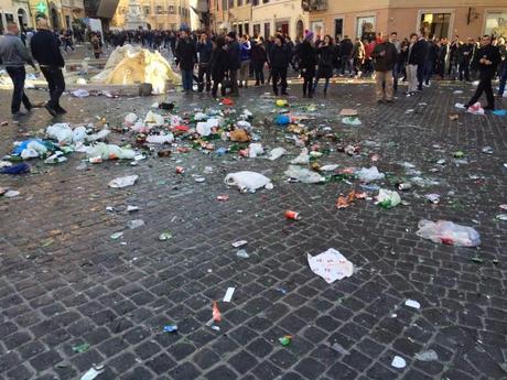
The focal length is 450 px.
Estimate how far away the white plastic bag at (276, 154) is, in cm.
673.8
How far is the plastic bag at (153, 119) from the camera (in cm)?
875.8
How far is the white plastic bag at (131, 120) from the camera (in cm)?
901.2
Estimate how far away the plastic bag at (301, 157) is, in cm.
636.5
